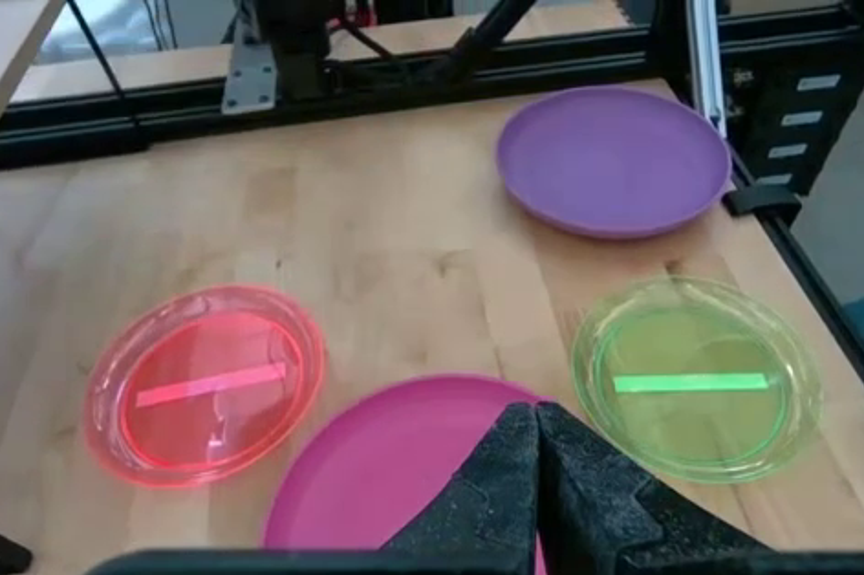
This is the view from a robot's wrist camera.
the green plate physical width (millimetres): 157
